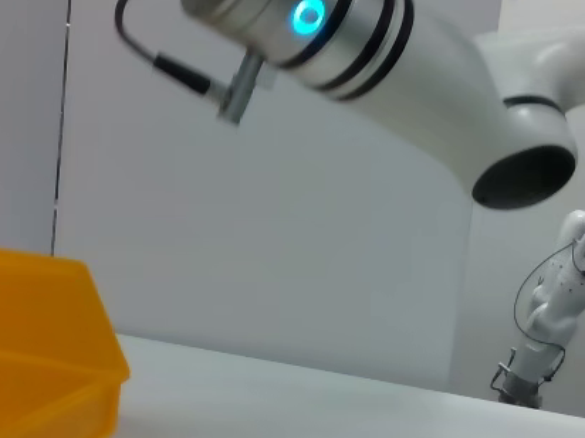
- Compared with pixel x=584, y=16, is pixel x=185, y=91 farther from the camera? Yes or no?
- No.
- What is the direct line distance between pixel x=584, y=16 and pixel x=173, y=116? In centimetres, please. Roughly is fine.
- 189 cm.
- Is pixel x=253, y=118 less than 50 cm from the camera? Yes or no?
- No.
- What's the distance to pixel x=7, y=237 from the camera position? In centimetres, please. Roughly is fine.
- 79 cm.
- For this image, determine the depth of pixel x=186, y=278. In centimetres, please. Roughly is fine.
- 84 cm.
